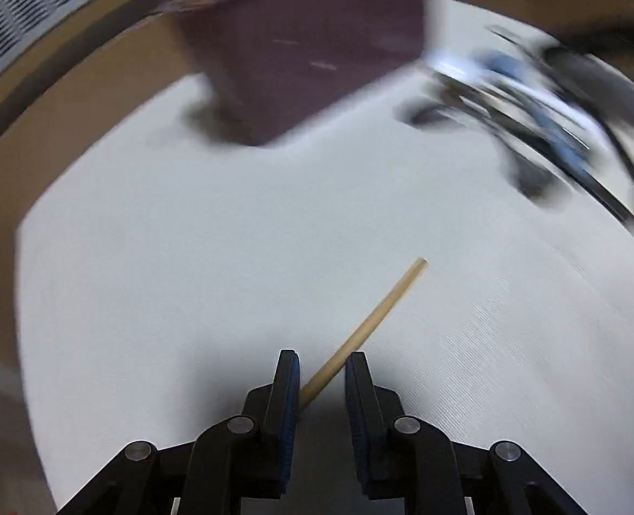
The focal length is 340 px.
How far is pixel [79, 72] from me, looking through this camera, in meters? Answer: 0.236 meters.
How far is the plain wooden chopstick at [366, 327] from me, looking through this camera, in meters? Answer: 0.133 meters.
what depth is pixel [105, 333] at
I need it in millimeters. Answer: 159 millimeters.
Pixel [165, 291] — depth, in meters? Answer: 0.165 meters.
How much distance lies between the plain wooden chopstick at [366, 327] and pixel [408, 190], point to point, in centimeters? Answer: 7.5 centimeters.
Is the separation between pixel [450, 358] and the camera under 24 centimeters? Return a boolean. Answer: True
